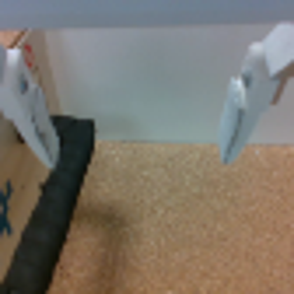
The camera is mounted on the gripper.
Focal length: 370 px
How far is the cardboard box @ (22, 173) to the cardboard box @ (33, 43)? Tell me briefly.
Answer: Between the cardboard box @ (22, 173) and the cardboard box @ (33, 43), the distance is 0.139 m.
